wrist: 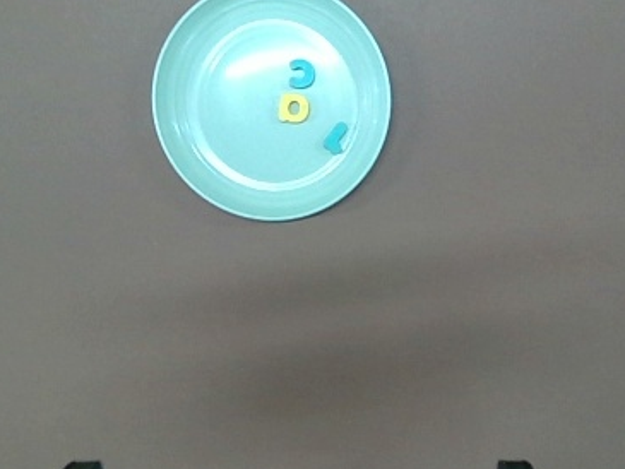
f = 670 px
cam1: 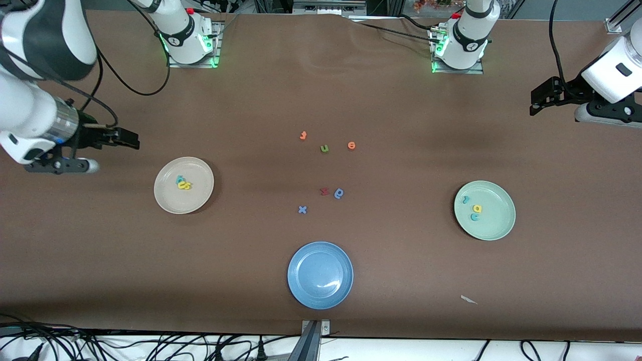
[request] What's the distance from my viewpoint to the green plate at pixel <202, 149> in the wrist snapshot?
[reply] 57.1 cm.
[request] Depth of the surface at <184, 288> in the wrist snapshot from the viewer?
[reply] I'd say 60.2 cm.
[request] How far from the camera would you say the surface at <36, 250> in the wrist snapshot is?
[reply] 60.2 cm.
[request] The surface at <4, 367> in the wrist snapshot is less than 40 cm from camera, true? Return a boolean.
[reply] false
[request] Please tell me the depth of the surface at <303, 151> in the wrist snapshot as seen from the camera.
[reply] I'd say 57.1 cm.
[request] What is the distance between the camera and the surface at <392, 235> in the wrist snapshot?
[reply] Depth: 58.6 cm.
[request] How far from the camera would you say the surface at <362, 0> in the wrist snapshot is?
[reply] 55.4 cm from the camera.
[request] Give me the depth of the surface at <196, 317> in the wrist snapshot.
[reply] Its depth is about 60.6 cm.
